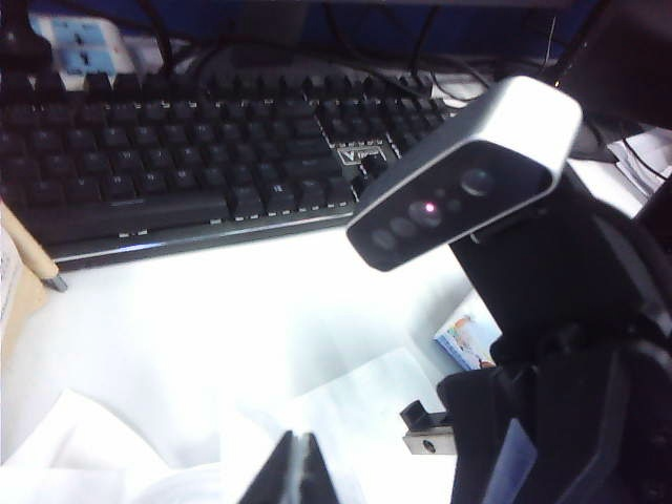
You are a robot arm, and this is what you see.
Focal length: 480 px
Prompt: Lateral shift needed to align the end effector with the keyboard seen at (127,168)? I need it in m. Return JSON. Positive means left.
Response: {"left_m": 0.124}

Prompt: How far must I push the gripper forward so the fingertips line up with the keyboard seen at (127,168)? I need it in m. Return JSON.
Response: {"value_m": 0.212}

